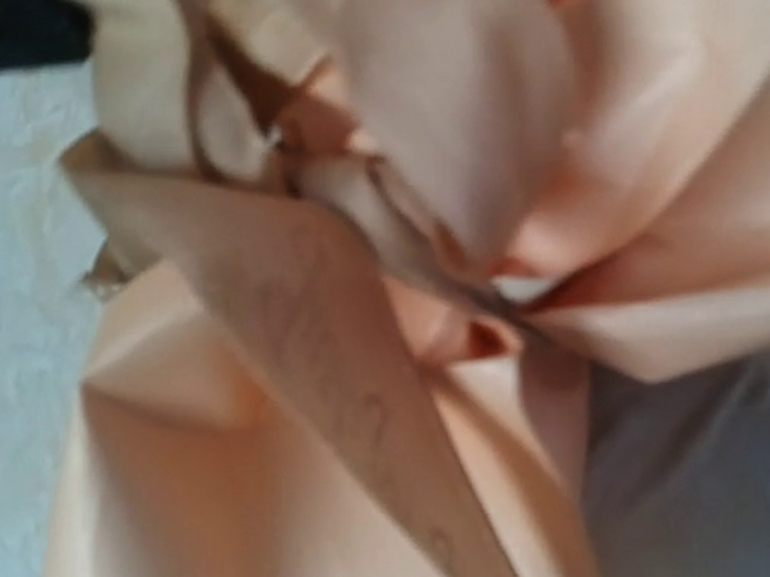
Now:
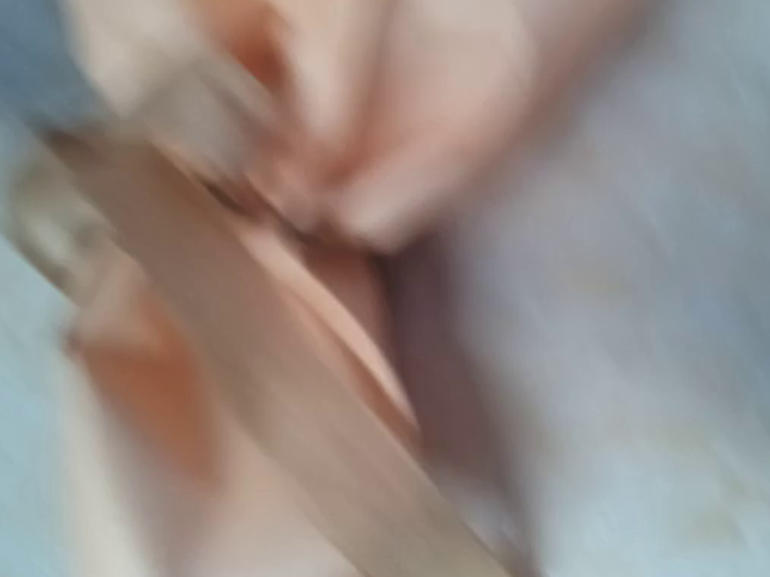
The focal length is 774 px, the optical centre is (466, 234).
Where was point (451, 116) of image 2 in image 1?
out of view
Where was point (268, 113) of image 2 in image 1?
[546, 111]
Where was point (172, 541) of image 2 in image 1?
out of view
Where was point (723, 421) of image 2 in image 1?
out of view
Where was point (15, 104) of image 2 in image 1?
out of view
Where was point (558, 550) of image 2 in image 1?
out of view
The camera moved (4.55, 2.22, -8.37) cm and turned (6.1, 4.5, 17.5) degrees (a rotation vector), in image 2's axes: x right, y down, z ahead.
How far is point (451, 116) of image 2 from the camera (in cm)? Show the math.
Match in image 1: out of view, so can't triangulate
Estimated depth ≈ 18.2 cm
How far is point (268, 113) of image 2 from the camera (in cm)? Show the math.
Match in image 1: (546, 111)
Lens distortion: small
With the camera's turn undone = (546, 111) rotated by (-6.1, -4.5, -17.5) degrees = (458, 185)
Parallax in x = 458 − 268 = 190 px
Pixels from centre = 458 − 466 = -8 px
Depth = (focal length × move right − pixels from centre × move ahead) ÷ parallax = (774 × 4.55 − (-8) × (-8.37)) ÷ 190 = (3521.7 − 66.96) ÷ 190 = 3454.74 ÷ 190 = 18.2 cm
